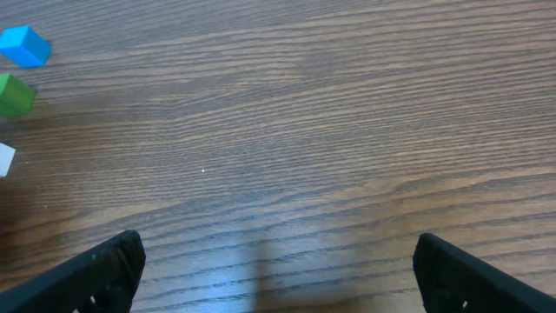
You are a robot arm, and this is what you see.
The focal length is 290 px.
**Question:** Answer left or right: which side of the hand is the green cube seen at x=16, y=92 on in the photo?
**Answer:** Left

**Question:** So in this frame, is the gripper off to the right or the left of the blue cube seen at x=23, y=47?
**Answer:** Right

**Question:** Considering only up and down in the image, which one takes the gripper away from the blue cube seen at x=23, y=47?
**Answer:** Down

